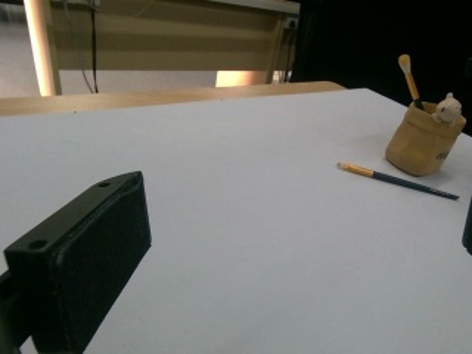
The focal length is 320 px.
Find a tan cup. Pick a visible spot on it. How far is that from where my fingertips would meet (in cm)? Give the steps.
Where the fingertips would meet: pixel (301, 182), depth ≈ 11.2 cm
Tan cup: pixel (424, 137), depth ≈ 38.7 cm
Ahead = object depth - fingertip depth = 38.7 - 11.2 = 27.5 cm
Right of the fingertips ≈ 17.3 cm
Down from the fingertips ≈ -5.0 cm
Distance = sqrt(ahead^2 + right^2 + down^2) = sqrt(27.5^2 + 17.3^2 + (-5.0)^2) = 32.9 cm
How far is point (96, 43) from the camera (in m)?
1.355
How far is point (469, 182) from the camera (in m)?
0.433
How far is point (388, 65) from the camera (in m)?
1.230
